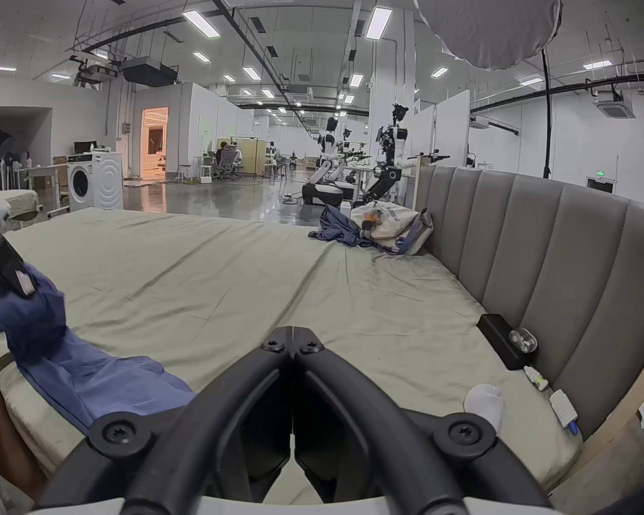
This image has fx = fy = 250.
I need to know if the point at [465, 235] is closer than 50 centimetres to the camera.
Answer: No.
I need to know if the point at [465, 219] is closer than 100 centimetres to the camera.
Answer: Yes.
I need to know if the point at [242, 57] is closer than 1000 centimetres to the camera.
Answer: Yes.
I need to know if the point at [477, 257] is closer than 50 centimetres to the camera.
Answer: No.
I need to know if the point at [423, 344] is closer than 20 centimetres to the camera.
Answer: No.
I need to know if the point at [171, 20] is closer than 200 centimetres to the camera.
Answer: No.
